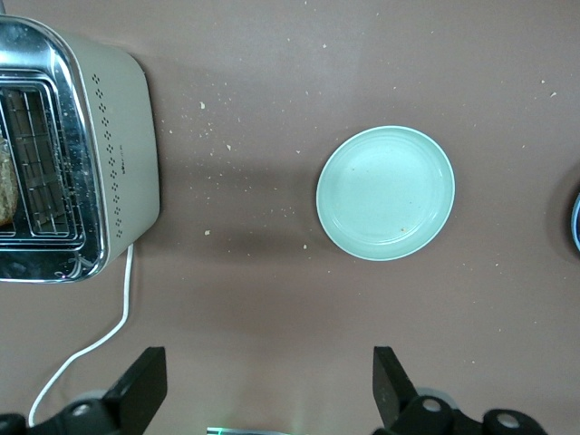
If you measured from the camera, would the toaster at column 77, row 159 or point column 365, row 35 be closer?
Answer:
toaster at column 77, row 159
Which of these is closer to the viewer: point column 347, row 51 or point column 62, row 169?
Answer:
point column 62, row 169
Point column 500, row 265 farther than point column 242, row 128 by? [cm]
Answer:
7.5
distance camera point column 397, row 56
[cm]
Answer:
46.5
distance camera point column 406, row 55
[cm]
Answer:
46.5
